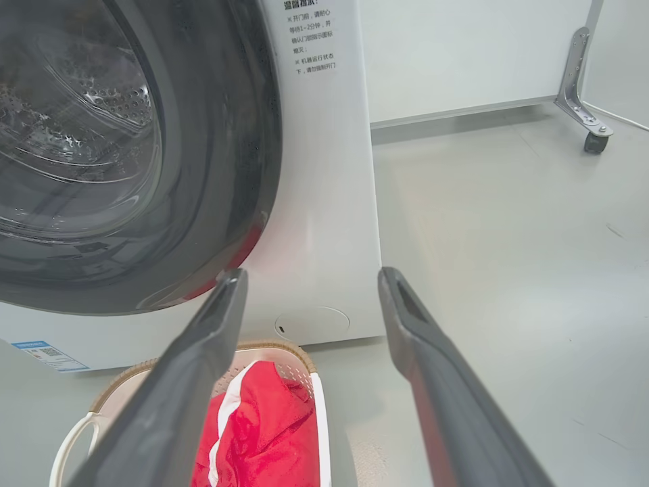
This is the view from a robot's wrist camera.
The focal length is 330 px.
Input: What distance separates the printed notice seen at (311, 34) from the camera (centimeters)? Answer in JSON.
Output: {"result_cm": 25.9}
Input: depth from camera for the wheeled leg seen at (595, 130)
Use centimeters. Answer in JSON.
Output: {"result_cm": 79.2}
Input: Which one is more distant from the lens: the round cover seen at (311, 324) or the spot at pixel (236, 404)? Answer in JSON.
Output: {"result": "round cover seen at (311, 324)"}
